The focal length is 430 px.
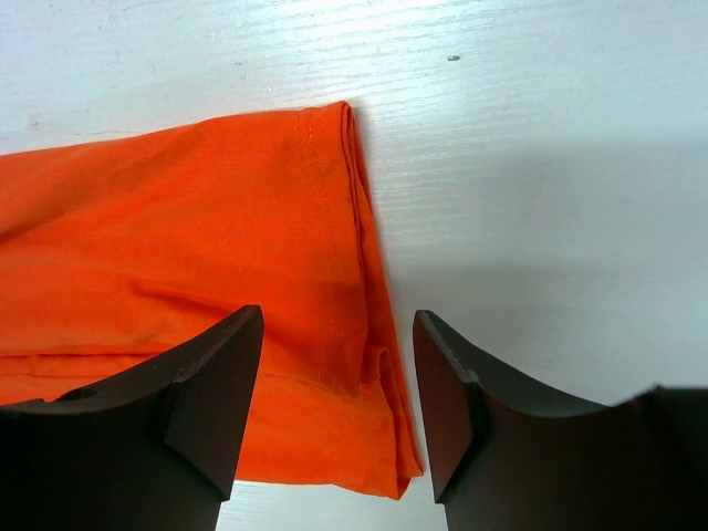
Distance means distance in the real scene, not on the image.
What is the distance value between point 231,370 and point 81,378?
0.211 m

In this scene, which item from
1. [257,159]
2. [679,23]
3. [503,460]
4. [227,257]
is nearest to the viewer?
[503,460]

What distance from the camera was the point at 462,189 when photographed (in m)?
0.174

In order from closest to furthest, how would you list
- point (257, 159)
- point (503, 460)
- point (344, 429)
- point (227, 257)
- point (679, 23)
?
1. point (503, 460)
2. point (679, 23)
3. point (257, 159)
4. point (227, 257)
5. point (344, 429)

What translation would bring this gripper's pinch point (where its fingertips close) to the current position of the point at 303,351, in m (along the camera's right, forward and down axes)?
(-0.019, 0.064, 0.022)

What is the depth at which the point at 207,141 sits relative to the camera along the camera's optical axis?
0.183 metres

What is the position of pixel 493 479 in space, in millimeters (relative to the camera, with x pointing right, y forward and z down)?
(22, 68, 33)

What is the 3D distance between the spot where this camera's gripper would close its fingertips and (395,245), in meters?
0.056

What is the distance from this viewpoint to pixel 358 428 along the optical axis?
0.231 m

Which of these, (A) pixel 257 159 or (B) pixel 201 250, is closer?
(A) pixel 257 159

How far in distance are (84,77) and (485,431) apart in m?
0.224

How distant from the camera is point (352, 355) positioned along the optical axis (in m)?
0.202

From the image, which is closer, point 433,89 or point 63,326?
point 433,89

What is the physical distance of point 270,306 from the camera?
0.213 m

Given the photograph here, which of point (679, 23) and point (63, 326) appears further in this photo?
point (63, 326)

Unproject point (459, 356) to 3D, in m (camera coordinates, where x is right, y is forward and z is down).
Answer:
(0.024, 0.100, 0.020)

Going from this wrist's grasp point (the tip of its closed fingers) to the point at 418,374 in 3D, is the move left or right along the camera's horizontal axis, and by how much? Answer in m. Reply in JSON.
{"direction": "right", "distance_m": 0.027}

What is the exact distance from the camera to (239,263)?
21.0 centimetres

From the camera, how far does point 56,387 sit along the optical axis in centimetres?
27.6

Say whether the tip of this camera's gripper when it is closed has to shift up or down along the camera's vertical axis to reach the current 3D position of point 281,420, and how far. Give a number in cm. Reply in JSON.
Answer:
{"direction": "down", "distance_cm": 6.8}

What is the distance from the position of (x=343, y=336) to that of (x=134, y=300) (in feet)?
0.386

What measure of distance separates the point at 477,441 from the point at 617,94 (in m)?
0.136

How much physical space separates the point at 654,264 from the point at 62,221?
0.905 ft

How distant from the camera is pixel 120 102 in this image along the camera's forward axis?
197 millimetres

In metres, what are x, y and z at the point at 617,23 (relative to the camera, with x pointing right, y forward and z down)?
(0.086, 0.140, -0.081)

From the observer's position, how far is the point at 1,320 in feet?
0.865

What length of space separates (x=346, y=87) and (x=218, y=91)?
0.057 metres
